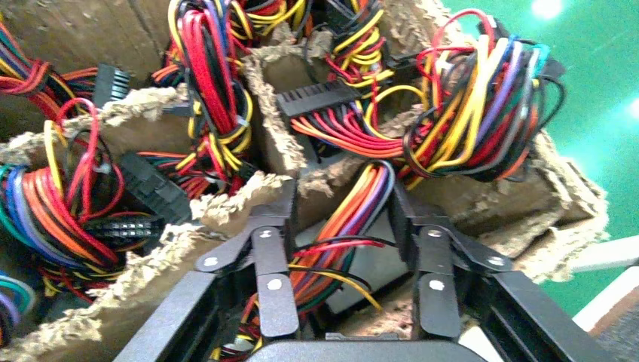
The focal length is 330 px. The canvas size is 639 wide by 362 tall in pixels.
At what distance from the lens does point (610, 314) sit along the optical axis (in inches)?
10.50

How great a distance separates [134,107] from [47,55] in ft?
0.317

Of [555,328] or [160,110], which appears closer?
[555,328]

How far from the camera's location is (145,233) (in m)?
0.187

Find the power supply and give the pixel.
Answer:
(370, 267)

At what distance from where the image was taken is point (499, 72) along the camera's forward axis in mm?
125

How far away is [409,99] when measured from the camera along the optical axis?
0.611 ft

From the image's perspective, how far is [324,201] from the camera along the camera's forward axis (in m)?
0.179

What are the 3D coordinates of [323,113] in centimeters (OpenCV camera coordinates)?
(0.1, -3.6, 16.6)

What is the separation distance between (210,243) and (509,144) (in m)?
0.130

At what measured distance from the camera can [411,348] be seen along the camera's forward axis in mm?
61

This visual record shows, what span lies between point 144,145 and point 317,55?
11.7 cm

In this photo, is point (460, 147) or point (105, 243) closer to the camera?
point (460, 147)

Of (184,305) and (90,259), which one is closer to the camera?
(184,305)

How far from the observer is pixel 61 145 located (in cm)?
15.6

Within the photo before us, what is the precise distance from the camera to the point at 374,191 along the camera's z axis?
15.1 cm

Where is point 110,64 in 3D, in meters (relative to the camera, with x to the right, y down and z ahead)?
(-0.153, -0.087, 0.235)

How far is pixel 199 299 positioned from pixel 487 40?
136 mm
